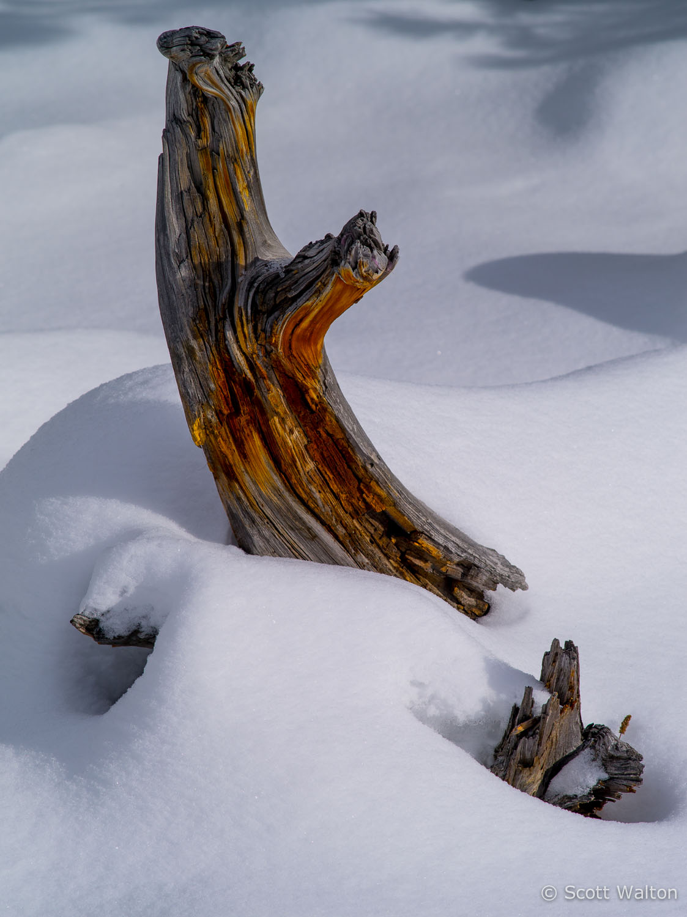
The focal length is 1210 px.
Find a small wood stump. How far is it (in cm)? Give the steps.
Location: (565, 746)
Edges: (541, 663), (596, 812)
Size in pixels = √((596 - 541)² + (812 - 663)²) = 159 px
Real size ≈ 20.0 cm
Depth = focal length · real size / size in pixels = 1210 · 20.0 / 159 = 152.2 cm
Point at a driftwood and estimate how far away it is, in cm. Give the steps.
Location: (280, 348)
Edges: (161, 36), (468, 614)
Size in pixels = √((468 - 161)² + (614 - 36)²) = 654 px
Real size ≈ 89.4 cm
Depth = focal length · real size / size in pixels = 1210 · 89.4 / 654 = 165.4 cm
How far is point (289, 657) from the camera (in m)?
1.498
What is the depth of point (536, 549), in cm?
188.9
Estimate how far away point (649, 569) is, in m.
1.919
